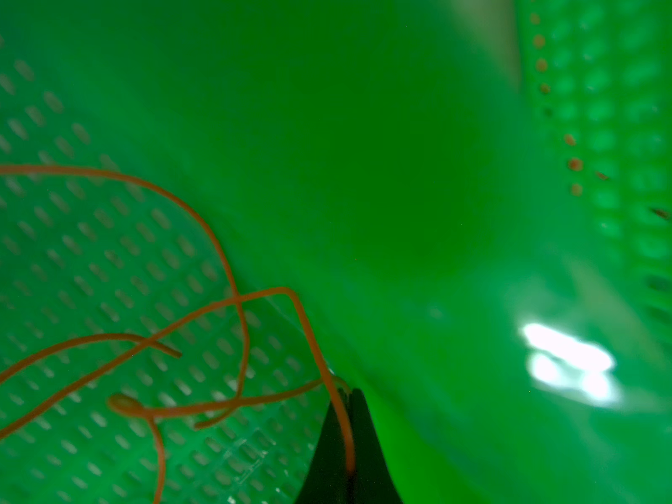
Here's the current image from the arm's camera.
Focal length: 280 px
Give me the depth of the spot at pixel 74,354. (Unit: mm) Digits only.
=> 114
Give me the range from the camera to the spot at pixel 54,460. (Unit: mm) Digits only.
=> 118
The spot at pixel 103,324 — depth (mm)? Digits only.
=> 115
